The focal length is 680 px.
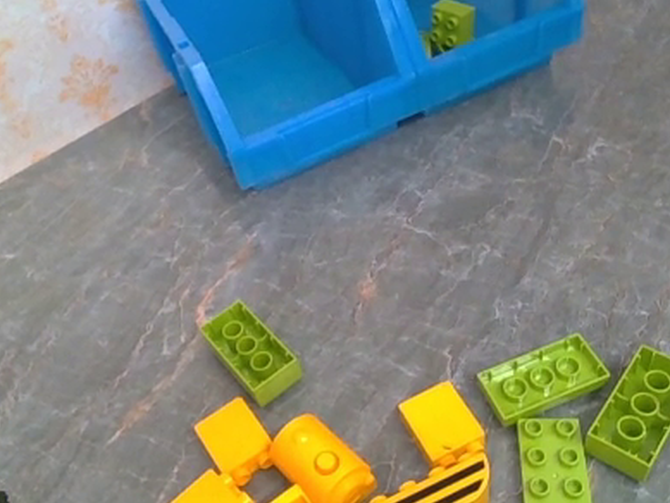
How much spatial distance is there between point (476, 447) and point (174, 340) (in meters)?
0.209

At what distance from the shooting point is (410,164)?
1.730 ft

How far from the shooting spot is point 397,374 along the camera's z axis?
0.399m

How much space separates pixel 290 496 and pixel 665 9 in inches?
21.58

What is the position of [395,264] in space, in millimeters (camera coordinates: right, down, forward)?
(41, 9, 458)

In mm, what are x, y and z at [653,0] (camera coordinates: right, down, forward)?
(293, -230, 627)

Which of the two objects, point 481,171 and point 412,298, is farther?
point 481,171

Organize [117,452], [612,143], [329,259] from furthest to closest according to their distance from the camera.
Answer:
[612,143] → [329,259] → [117,452]

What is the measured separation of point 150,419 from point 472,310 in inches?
8.19

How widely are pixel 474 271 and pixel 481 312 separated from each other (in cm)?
3.5

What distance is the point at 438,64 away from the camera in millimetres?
512

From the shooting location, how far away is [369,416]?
38.3 centimetres

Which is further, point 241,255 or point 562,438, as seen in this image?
point 241,255

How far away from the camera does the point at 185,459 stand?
384mm

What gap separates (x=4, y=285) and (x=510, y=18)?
484 mm

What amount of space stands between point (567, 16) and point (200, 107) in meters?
0.295

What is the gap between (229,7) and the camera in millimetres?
644

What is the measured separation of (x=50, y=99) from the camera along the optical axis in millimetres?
613

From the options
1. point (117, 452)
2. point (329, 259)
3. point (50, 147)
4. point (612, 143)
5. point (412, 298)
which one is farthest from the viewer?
point (50, 147)

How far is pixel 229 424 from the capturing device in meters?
0.377

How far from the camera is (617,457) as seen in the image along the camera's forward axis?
0.327 metres

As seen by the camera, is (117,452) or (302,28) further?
(302,28)

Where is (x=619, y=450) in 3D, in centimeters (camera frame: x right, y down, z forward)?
(13.8, 9.7, 32.4)
